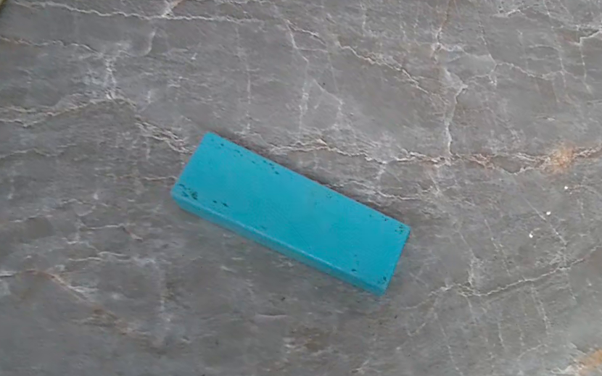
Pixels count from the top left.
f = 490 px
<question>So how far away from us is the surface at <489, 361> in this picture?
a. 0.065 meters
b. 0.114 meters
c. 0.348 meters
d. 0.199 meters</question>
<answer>d.</answer>
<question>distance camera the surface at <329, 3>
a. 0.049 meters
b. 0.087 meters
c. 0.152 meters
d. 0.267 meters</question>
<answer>d.</answer>
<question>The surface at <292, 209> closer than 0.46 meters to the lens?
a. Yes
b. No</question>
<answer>a.</answer>
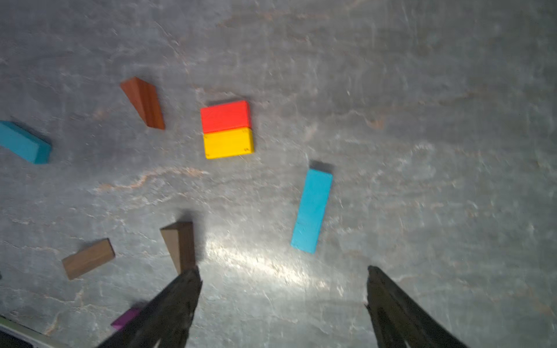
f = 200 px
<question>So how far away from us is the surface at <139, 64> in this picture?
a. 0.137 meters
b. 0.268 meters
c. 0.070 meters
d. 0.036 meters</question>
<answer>b.</answer>
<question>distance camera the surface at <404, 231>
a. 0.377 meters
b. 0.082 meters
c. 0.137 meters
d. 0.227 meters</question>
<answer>d.</answer>
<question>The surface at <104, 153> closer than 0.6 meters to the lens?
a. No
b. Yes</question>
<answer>b.</answer>
